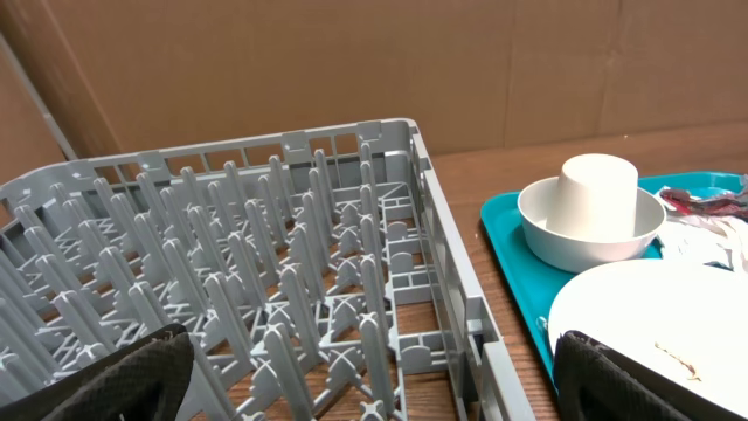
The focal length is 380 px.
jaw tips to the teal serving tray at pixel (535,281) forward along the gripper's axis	20.2 cm
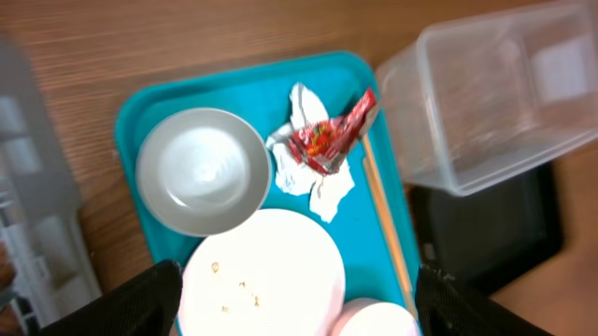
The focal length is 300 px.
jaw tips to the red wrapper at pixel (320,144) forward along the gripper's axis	24.4 cm
